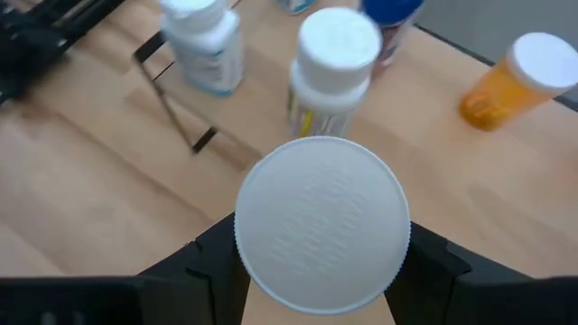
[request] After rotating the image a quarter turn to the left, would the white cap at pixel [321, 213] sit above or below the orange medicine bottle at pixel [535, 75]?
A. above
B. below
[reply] B
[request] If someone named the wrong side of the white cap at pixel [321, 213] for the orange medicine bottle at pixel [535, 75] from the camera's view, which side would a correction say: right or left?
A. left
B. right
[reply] B
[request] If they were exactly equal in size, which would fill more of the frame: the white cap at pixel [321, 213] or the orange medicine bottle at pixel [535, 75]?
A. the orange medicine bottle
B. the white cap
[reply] B
